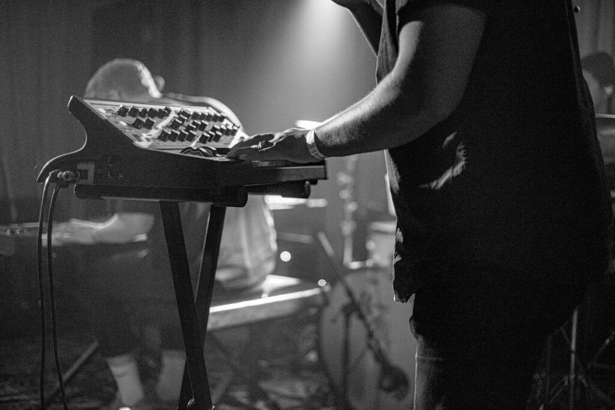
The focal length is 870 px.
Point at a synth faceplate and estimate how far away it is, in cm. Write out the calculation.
Pixel: (170, 125)
Edge pixels: (87, 102), (245, 135)
Span in pixels = √((245 − 87)² + (135 − 102)²) = 161 px
Physical span ≈ 26.0 cm
Depth = focal length × physical span ÷ span in pixels = 870 × 26.0 ÷ 161 = 140.5 cm
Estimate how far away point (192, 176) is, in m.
1.24
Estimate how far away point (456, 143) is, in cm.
116.8
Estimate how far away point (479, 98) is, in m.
1.15
